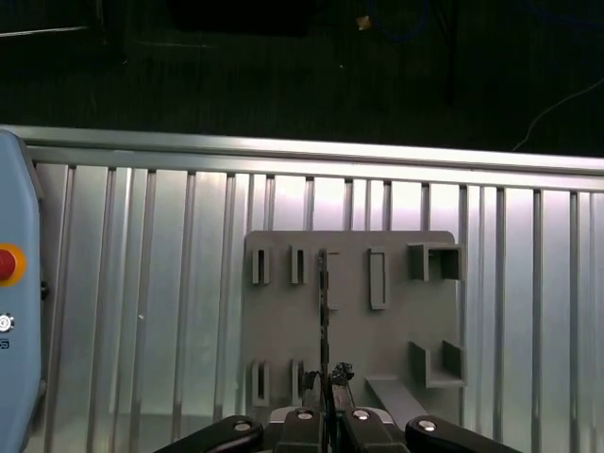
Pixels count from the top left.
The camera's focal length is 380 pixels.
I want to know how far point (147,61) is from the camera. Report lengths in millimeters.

1168

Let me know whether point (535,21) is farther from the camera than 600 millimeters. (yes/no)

yes

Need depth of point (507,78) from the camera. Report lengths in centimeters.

124

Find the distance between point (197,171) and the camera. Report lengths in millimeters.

373

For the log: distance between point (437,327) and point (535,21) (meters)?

1.38

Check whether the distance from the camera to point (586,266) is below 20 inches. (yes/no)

yes

